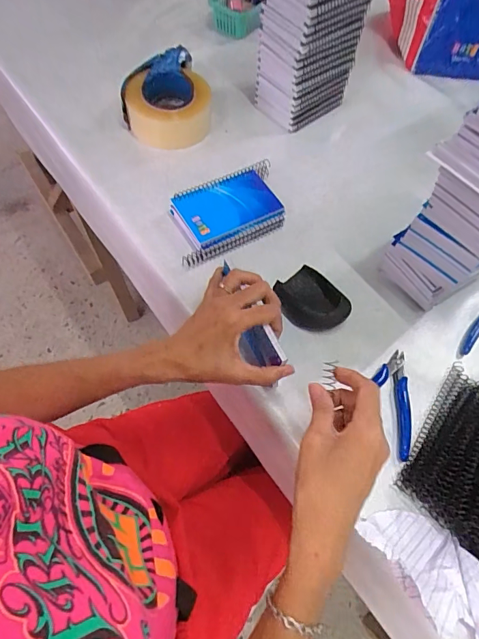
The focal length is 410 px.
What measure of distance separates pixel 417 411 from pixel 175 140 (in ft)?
1.587

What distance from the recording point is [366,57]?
691 millimetres

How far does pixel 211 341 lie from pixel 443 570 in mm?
295

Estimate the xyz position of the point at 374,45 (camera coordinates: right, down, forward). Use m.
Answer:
(0.234, -0.472, 0.705)

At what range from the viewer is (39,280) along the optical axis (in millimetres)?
1298

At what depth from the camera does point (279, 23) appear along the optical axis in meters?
0.515

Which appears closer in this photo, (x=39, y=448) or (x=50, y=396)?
(x=39, y=448)

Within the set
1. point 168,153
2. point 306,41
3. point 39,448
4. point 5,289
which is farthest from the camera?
point 5,289

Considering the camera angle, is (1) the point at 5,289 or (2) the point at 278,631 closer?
(2) the point at 278,631

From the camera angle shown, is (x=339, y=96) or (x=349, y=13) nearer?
(x=349, y=13)

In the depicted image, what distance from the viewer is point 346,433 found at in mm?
319

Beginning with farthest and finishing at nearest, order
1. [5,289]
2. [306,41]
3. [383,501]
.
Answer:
[5,289] > [306,41] > [383,501]

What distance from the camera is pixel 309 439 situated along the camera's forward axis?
32.6 centimetres

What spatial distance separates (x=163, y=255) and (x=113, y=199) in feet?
0.413

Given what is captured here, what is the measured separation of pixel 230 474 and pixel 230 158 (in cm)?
46.1

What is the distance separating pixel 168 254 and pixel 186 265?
0.027 metres

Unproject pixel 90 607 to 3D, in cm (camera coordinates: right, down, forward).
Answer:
(-8.9, 17.2, 24.4)

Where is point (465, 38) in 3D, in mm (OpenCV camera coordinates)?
(365, -454, 660)

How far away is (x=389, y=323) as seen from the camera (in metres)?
0.507

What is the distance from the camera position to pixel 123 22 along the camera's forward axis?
703mm

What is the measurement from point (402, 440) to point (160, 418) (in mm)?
343

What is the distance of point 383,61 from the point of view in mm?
702

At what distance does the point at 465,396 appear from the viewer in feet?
1.482
